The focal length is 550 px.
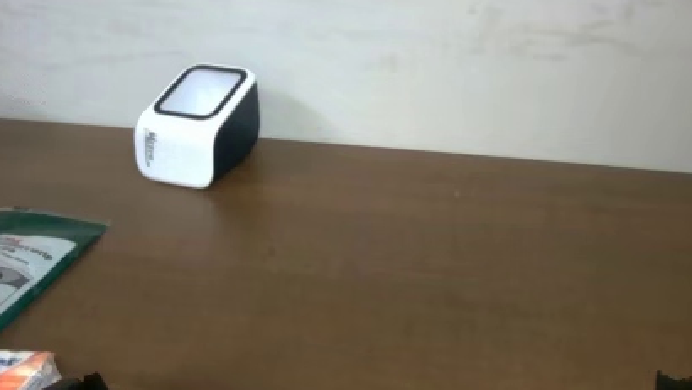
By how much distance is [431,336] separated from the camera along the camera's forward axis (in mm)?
354

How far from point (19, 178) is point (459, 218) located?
0.441 metres

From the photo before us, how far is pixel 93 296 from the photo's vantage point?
0.394 meters

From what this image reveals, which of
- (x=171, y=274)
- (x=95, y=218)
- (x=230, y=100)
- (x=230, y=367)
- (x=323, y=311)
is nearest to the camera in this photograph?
(x=230, y=367)

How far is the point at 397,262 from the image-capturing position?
16.97 inches

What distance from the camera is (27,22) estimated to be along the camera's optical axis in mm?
656

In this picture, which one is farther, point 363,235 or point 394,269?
point 363,235

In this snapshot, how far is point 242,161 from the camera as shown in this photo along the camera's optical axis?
1.974 feet

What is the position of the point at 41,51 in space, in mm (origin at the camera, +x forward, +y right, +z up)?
(670, -364, 171)

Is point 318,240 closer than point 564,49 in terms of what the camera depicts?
Yes

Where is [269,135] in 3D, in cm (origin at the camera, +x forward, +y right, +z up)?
(66.3, -9.1, 7.0)

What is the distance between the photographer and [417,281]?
1.345ft

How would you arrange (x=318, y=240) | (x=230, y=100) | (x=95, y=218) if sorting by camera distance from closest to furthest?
(x=318, y=240) → (x=95, y=218) → (x=230, y=100)

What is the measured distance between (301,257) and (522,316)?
175 millimetres

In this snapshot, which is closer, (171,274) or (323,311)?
(323,311)

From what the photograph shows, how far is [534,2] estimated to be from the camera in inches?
21.32

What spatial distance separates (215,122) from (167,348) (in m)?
0.244

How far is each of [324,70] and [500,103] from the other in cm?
19.6

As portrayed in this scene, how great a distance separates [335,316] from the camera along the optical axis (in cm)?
37.3

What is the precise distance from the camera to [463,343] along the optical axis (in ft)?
1.145

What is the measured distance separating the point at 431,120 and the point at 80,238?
1.223 feet

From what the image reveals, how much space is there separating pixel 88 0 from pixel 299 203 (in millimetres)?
352

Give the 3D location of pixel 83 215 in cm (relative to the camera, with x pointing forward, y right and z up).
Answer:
(49.8, -23.5, -1.8)
